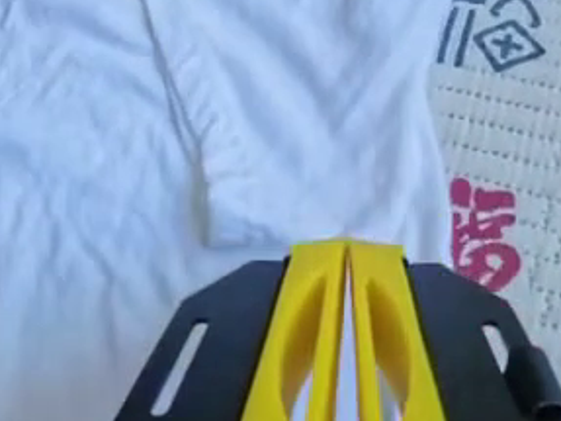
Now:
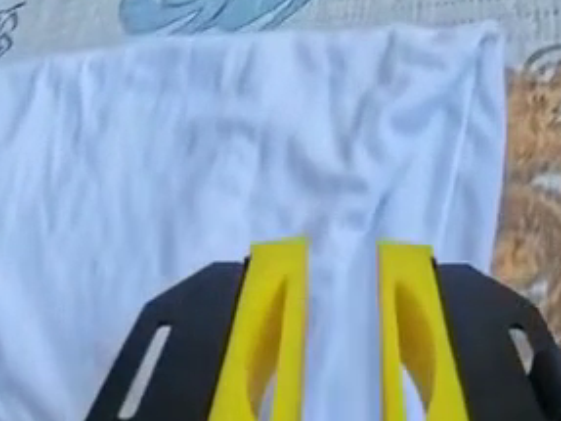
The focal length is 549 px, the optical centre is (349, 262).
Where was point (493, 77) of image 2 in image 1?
out of view
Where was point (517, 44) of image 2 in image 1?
out of view
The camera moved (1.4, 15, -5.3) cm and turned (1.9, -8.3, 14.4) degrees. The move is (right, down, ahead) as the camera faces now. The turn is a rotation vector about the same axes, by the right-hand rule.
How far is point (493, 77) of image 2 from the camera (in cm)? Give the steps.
Match in image 1: out of view, so can't triangulate
Depth by eye ≈ 21.6 cm
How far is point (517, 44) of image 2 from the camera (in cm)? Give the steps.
Match in image 1: out of view, so can't triangulate
Depth by eye ≈ 21.9 cm
